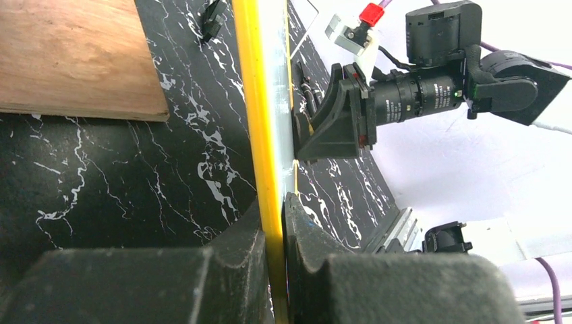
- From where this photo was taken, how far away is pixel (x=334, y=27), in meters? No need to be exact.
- 0.30 meters.
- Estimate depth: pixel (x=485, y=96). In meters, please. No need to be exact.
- 0.30 meters.
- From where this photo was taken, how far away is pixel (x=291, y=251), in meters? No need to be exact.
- 0.08 meters.
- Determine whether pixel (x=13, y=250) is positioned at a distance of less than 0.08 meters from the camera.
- No.
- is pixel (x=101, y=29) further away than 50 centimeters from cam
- No.
